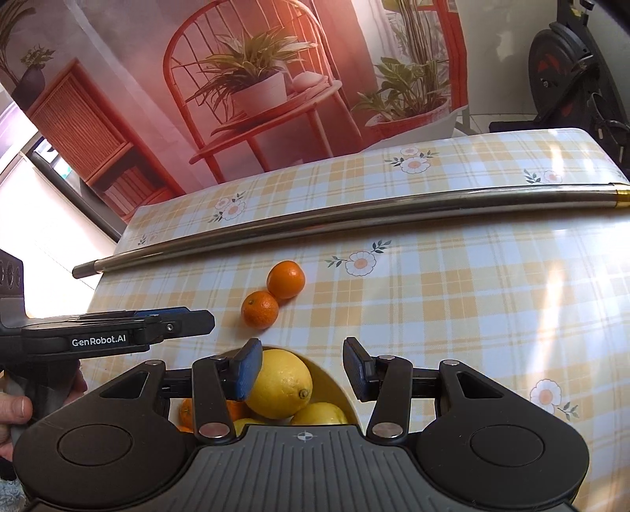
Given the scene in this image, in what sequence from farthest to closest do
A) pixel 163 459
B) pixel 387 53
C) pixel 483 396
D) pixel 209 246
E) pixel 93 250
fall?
pixel 93 250, pixel 387 53, pixel 209 246, pixel 483 396, pixel 163 459

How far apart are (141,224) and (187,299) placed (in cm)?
29.2

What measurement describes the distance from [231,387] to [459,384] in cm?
7.2

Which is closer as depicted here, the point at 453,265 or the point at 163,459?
the point at 163,459

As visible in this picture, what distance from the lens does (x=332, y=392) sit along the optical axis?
0.21 m

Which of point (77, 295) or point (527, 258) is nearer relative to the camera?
point (527, 258)

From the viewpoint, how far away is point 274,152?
2.520 feet

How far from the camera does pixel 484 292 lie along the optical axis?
22.3cm

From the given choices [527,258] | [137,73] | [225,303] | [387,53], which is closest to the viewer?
[527,258]

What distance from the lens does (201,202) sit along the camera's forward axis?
483mm

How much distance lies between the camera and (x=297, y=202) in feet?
1.25

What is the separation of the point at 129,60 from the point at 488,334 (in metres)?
0.80

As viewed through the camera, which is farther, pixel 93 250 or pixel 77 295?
pixel 93 250

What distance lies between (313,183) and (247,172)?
46.2 centimetres

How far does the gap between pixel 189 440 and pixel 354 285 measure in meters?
0.24

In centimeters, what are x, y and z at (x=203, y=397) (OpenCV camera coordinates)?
(-2.6, 3.2, 7.0)

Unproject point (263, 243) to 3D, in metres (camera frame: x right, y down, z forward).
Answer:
(-0.046, -0.039, 0.360)

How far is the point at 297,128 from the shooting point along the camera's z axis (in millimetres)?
733

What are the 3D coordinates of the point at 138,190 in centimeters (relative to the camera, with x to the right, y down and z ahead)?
(-44.2, -23.1, 69.1)

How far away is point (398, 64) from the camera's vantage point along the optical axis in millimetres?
660

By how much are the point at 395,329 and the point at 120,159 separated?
2.427ft

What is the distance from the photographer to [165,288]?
390mm

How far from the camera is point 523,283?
0.684 ft
